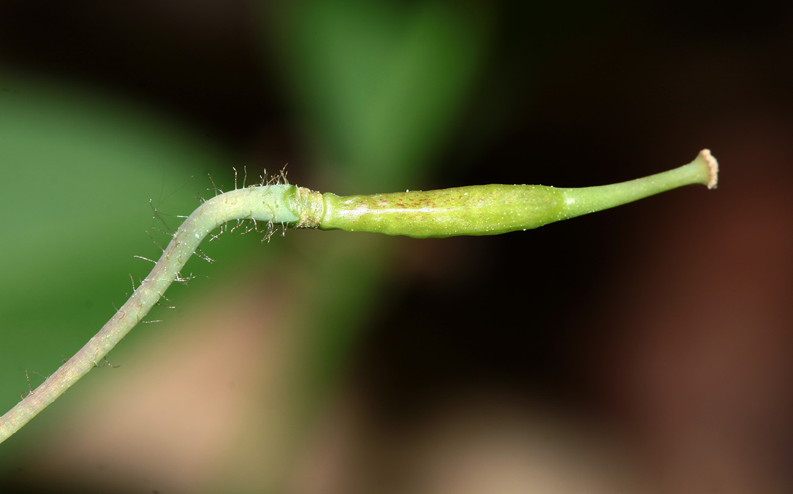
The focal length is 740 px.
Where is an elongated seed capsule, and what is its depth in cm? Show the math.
Pixel: (489, 203)
Endpoints: (302, 222), (714, 181)
Size in pixels = sqrt((714 - 302)^2 + (222 - 181)^2) = 414 px
Real size: about 2.2 cm
Distance from the camera = focal length * real size / size in pixels = 740 * 2.2 / 414 = 3.9 cm
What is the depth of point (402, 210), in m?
0.039
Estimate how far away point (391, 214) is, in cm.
3.9
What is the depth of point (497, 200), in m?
0.039
